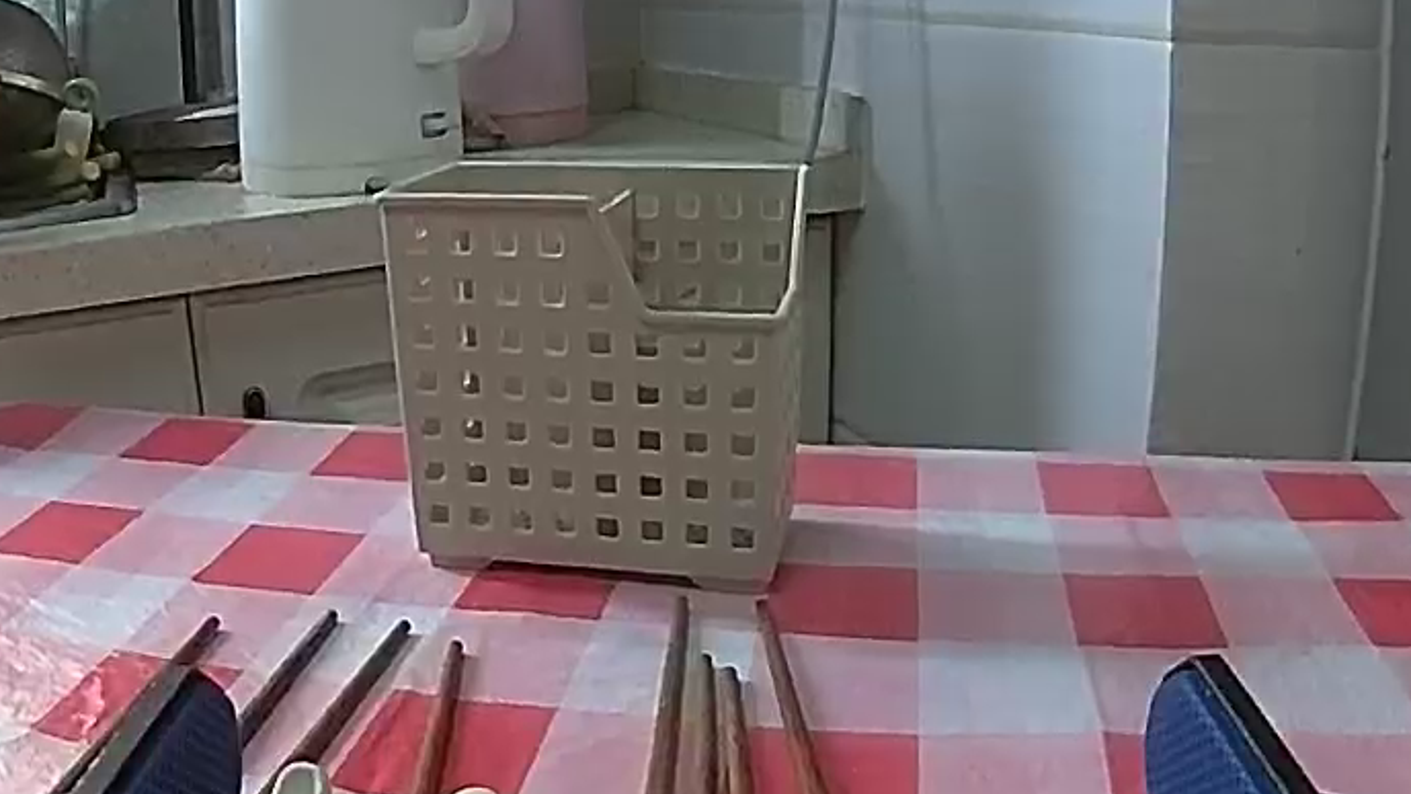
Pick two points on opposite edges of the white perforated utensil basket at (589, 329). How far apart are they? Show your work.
Actual size ≈ 14.8 cm
Edge pixels: (399, 373), (798, 378)
Size in pixels = sqrt((798 - 399)^2 + (378 - 373)^2) = 399 px
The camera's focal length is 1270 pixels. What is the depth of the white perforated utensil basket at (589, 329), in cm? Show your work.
Depth = focal length * actual size / size in pixels = 1270 * 14.8 / 399 = 47.1 cm
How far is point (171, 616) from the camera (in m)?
0.441
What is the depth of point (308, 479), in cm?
57.0
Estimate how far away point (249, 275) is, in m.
0.710
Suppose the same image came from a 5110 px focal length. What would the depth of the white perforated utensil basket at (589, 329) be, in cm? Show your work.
Depth = focal length * actual size / size in pixels = 5110 * 14.8 / 399 = 189.5 cm
